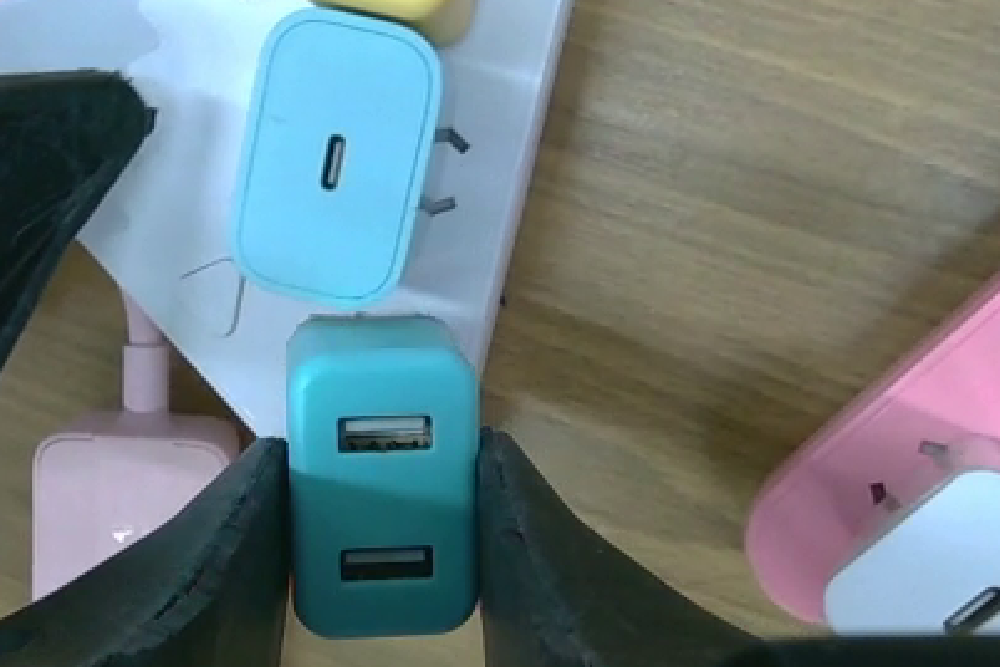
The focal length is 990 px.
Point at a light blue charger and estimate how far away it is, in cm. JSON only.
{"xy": [344, 160], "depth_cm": 14.5}
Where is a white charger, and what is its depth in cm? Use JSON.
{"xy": [988, 588], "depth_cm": 11.5}
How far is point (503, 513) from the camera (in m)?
0.113
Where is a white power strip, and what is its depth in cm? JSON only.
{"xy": [180, 55], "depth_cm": 18.6}
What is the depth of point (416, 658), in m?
0.236
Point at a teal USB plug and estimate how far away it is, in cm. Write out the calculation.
Location: (384, 513)
Edges: (289, 477), (476, 477)
Apparent size = 476 - 289 = 187 px
Real size: about 2.5 cm
Distance from the camera = focal length * real size / apparent size = 990 * 2.5 / 187 = 13.2 cm
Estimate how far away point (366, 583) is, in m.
0.132
